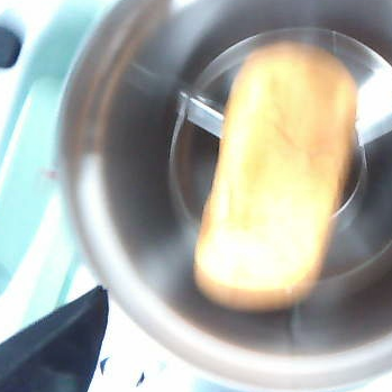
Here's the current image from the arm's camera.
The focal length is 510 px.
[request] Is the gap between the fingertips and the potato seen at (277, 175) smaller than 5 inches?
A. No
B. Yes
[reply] B.
